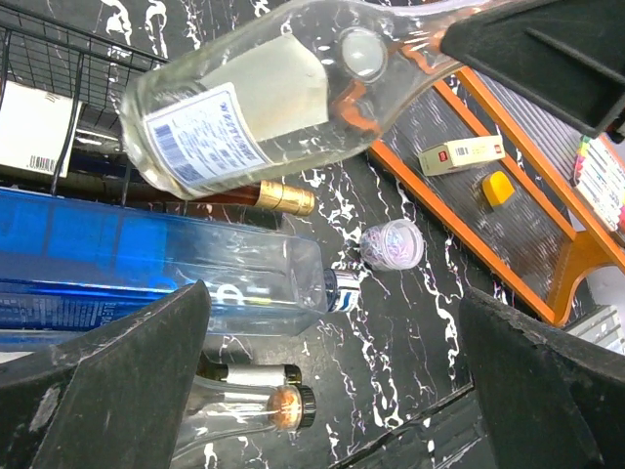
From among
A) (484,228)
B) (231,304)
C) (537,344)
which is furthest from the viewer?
(484,228)

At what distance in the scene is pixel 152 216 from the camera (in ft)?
0.861

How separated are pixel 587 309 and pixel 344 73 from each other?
2.606 feet

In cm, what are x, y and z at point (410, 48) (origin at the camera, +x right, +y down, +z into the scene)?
(4.5, -8.4, 18.9)

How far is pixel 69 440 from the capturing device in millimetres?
76

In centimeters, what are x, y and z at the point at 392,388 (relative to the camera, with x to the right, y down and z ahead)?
(9.9, 19.0, 51.5)

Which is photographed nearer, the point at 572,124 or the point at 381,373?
the point at 572,124

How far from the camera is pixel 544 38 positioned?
17.2 cm

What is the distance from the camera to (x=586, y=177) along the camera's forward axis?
0.501 meters

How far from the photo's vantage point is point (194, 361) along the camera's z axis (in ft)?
0.455

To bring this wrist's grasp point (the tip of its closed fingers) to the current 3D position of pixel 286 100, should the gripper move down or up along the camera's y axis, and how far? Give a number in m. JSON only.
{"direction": "up", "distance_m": 0.079}

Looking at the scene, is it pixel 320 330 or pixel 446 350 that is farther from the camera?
pixel 446 350

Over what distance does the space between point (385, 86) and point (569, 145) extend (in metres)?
0.438

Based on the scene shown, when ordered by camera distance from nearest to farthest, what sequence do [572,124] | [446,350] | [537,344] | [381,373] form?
[537,344]
[572,124]
[381,373]
[446,350]

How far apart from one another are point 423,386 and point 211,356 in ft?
0.921

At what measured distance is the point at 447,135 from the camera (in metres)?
0.623

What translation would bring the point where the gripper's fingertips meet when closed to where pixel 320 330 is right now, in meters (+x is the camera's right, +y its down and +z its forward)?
(0.004, 0.091, 0.333)

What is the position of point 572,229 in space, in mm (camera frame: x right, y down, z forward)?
(472, -10, 735)

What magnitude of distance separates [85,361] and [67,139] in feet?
0.917

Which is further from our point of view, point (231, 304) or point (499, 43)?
point (231, 304)

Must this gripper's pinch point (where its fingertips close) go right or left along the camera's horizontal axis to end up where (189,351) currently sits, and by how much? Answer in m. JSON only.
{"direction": "left", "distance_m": 0.045}

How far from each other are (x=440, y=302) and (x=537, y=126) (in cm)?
25.7

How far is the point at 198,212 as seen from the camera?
1.437ft

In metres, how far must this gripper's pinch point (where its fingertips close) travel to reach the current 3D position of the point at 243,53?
0.116

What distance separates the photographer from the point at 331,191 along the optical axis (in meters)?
0.519

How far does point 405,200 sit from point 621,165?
0.977ft

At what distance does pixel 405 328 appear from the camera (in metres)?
0.539
